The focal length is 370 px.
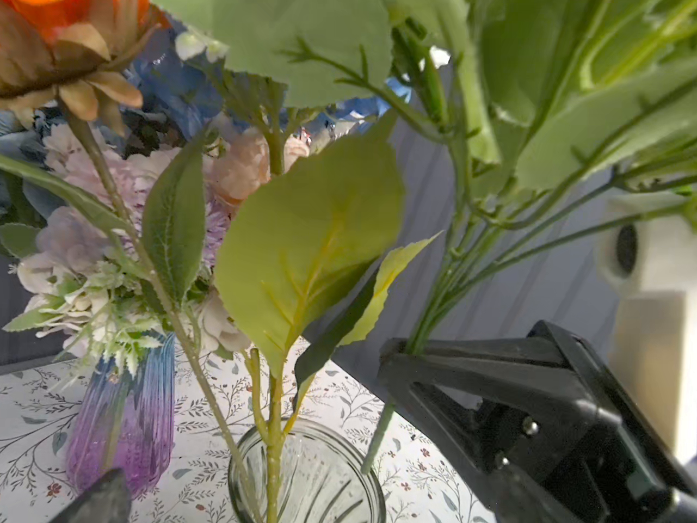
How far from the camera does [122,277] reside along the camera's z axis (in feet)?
0.637

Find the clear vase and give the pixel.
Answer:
(377, 522)

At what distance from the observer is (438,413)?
0.582ft

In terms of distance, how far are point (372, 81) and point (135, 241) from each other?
122mm

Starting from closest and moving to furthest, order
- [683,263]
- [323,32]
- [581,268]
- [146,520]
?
1. [323,32]
2. [683,263]
3. [146,520]
4. [581,268]

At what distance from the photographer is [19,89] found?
10.3cm

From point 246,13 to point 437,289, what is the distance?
0.116m

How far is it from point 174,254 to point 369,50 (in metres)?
0.123

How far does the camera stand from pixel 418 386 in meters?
0.176

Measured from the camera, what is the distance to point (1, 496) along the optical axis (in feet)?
1.031

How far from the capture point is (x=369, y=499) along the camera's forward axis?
21.9cm

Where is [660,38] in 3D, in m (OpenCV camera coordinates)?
(0.065, -0.044, 0.087)

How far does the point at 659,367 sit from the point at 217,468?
45.2 centimetres

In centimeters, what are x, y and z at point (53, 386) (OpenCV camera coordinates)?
(-39.6, 15.6, 44.4)

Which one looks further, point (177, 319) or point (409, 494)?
point (409, 494)

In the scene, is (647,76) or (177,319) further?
(177,319)

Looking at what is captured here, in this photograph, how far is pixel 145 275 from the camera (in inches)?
7.38

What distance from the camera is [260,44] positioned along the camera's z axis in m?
0.113
